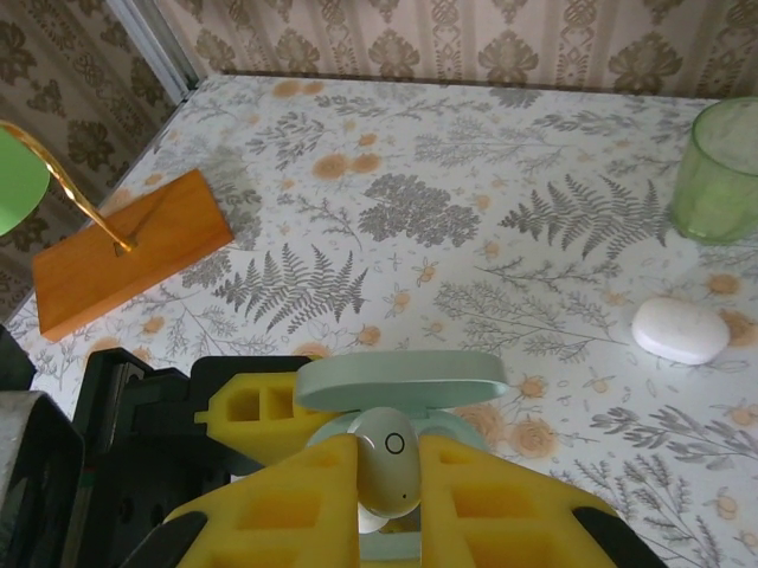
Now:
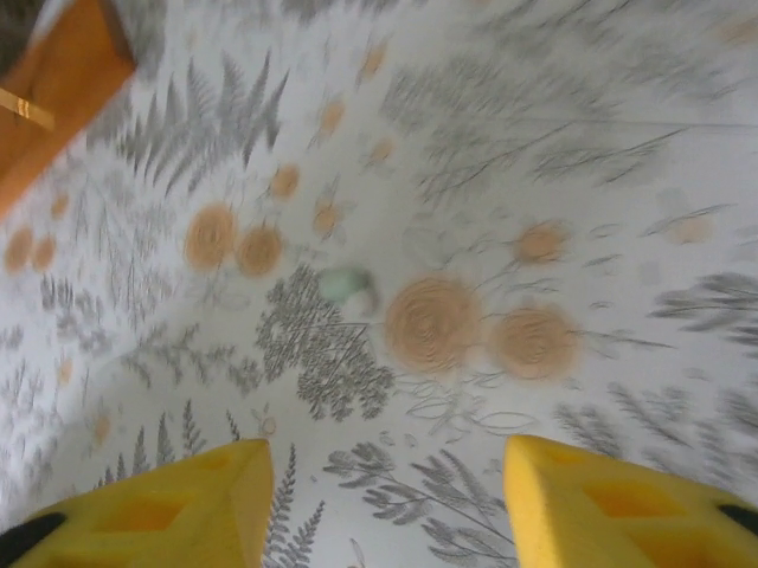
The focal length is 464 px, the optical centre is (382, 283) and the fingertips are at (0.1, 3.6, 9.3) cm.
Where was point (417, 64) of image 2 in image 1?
[454, 282]
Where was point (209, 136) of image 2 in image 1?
[304, 299]
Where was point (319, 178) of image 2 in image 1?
[394, 337]
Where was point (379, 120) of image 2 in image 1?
[433, 309]
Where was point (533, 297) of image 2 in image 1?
[531, 415]
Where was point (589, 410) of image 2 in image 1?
[565, 473]
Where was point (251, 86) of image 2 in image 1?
[338, 273]
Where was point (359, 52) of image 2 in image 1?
[417, 268]
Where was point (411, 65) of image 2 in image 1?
[451, 282]
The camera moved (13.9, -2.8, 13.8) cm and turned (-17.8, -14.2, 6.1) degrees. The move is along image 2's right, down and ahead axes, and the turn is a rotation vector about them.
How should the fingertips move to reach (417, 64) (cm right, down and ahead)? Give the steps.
In image 1: (454, 282)
Lens distortion: small
Without the rotation = (454, 282) rotated by (17.8, 14.2, -6.1) degrees = (579, 111)
Parallax in x = 579 - 417 = 162 px
Pixels from centre = 579 - 382 = 197 px
Depth = (focal length * move right - pixels from centre * move ahead) / parallax = (464 * 13.9 - 197 * 13.8) / 162 = (6449.6 - 2718.6) / 162 = 3731 / 162 = 23.0 cm
Right of the camera ~ 1.8 cm
Down from the camera ~ -11.0 cm
From the fingertips = (right, down, depth) - fingertips = (1.8, -11.0, 23.0) - (0.1, 3.6, 9.3) = (1.7, -14.6, 13.7) cm
Is that point where the fingertips would close? no
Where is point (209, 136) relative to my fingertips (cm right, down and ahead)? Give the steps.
In image 1: (304, 299)
Lens distortion: small
Without the rotation = (304, 299) rotated by (17.8, 14.2, -6.1) degrees = (414, 154)
Parallax in x = 414 - 209 = 205 px
Pixels from centre = 414 - 382 = 32 px
Depth = (focal length * move right - pixels from centre * move ahead) / parallax = (464 * 13.9 - 32 * 13.8) / 205 = (6449.6 - 441.6) / 205 = 6008 / 205 = 29.3 cm
Right of the camera = (x - centre x) * depth / focal length = (209 - 382) * 29.3 / 464 = -10.9 cm
Down from the camera = (y - centre y) * depth / focal length = (136 - 283) * 29.3 / 464 = -9.3 cm
From the fingertips = (right, down, depth) - fingertips = (-10.9, -9.3, 29.3) - (0.1, 3.6, 9.3) = (-11.0, -12.9, 20.0) cm
Is that point where the fingertips would close? no
